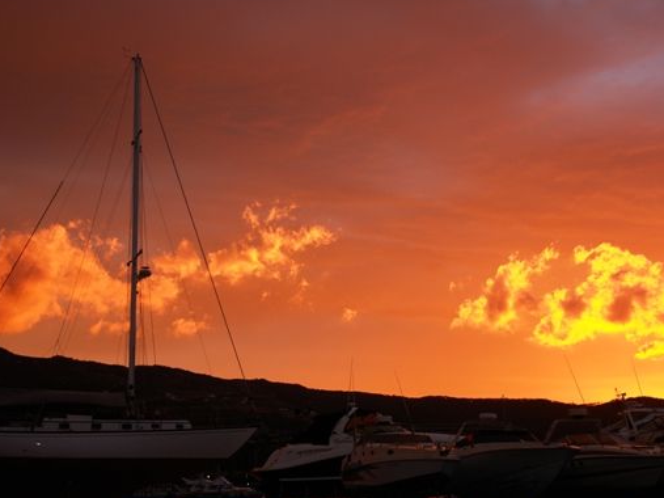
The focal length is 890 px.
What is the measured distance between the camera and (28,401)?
117 feet

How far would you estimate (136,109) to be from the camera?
4404 centimetres

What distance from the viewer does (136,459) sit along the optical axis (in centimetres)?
3579

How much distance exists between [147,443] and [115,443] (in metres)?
1.25

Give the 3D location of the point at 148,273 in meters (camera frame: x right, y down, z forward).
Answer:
(-8.44, 1.11, 41.00)

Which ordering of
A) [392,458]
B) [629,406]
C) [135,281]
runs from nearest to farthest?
1. [392,458]
2. [629,406]
3. [135,281]

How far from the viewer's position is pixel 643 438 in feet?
97.9

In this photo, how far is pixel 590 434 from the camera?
2808cm

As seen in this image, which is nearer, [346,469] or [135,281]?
[346,469]

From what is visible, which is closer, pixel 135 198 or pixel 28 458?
pixel 28 458

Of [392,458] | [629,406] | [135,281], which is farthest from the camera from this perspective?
[135,281]

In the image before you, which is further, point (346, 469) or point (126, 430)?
point (126, 430)

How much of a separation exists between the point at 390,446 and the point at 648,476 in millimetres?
7366

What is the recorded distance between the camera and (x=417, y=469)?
25047 millimetres

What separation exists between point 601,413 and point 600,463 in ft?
49.4

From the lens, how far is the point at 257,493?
68.4 metres

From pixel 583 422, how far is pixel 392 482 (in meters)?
7.99

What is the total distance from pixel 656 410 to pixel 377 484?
11196 mm

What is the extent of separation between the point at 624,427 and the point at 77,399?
2122cm

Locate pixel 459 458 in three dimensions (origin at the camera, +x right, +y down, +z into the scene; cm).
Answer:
(354, 582, 2483)

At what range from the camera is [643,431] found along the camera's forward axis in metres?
30.3

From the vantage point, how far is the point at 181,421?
1453 inches

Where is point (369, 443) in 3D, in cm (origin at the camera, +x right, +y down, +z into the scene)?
(118, 607, 2783)
